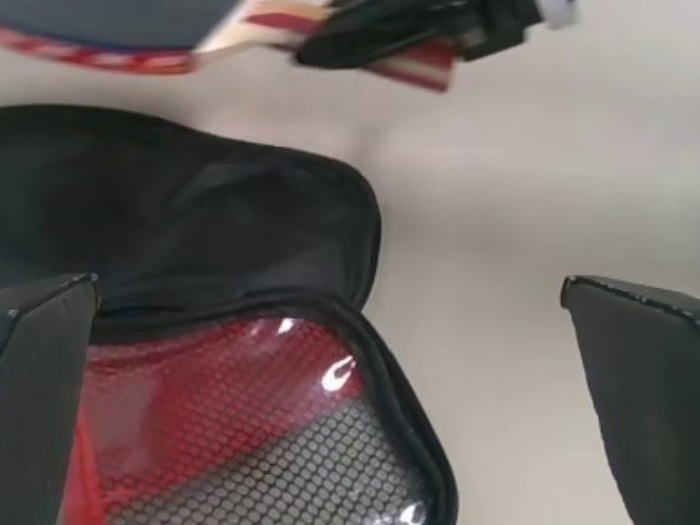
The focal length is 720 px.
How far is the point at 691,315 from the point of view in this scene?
81mm

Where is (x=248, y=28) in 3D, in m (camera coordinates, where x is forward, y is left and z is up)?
(0.305, 0.045, 0.103)

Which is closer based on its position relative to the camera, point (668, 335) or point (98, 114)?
point (668, 335)

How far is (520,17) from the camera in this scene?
299 millimetres

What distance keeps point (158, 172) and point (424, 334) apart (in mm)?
172

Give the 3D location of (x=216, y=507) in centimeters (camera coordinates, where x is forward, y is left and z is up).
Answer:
(23.1, 4.5, -8.1)

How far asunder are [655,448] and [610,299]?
0.020m

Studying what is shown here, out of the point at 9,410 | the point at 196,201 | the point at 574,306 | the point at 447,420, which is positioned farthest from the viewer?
the point at 196,201

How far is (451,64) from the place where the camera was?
33.2 cm

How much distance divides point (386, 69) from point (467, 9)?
55 mm

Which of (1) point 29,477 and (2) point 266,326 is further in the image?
(2) point 266,326

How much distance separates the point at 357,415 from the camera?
256mm

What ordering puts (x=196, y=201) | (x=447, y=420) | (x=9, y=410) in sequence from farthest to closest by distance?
(x=196, y=201), (x=447, y=420), (x=9, y=410)

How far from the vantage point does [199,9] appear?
12.05 inches

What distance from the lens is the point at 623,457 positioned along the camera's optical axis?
0.307 ft

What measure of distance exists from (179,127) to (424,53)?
0.483 feet

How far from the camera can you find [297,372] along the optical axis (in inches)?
10.60

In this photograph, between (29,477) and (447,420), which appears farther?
(447,420)

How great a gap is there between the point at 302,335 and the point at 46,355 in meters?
0.202

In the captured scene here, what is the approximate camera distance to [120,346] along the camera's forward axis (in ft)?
0.910

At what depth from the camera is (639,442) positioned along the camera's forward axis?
89mm

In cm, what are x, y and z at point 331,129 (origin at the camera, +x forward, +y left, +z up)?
(39.7, 1.2, 7.5)

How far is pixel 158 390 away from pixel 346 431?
7.3 centimetres
